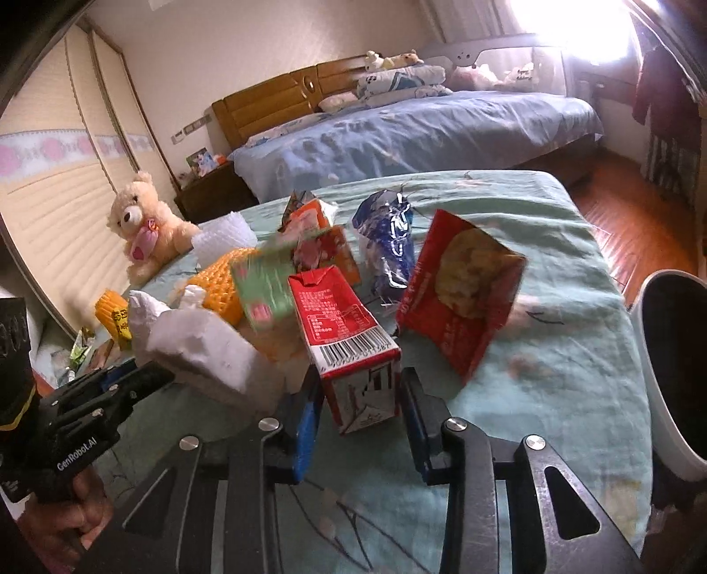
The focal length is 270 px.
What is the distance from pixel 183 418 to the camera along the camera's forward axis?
17.3 cm

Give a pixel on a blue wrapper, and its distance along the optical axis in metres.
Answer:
(389, 239), 0.182 metres

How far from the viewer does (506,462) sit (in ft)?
0.208

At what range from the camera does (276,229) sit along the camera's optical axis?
353mm

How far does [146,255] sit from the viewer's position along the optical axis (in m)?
0.414

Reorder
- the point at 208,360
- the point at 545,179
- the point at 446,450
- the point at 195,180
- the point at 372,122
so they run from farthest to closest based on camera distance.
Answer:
the point at 195,180 > the point at 372,122 > the point at 545,179 > the point at 208,360 > the point at 446,450

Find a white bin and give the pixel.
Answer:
(650, 380)

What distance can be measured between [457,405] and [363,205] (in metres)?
0.166

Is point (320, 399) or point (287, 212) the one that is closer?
point (320, 399)

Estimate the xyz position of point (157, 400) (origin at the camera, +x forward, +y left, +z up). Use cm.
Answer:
(19.6, 19.1, -9.1)

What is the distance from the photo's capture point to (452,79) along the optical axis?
153.4 cm

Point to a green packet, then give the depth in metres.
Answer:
(265, 287), 0.179 metres

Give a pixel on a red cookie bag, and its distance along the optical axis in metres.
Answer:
(460, 287), 0.128 metres

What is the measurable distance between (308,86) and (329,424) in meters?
2.660

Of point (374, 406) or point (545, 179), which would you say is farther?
point (545, 179)

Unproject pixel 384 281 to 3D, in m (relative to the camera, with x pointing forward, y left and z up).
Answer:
(0.167, -0.015, 0.014)

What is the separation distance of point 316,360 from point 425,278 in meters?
0.064

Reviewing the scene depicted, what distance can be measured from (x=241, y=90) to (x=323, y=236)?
8.146 ft

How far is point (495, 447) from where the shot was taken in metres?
0.070

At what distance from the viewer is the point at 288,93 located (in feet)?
5.890

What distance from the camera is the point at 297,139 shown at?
567 mm
